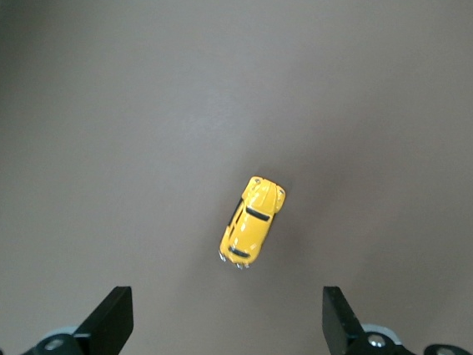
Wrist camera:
Measure the sideways offset of the car from the jaws. Report lengths in mm. A rough figure will do. Use signs: + is left.
-24
How much up-down offset separates the car from the TCP's approach line in the tool frame, in mm? A rough figure will do. Use signs: + is up.
10
What is the depth gap between the gripper fingertips and the car, along the approach direction only, in mm? A rough figure will do.
205
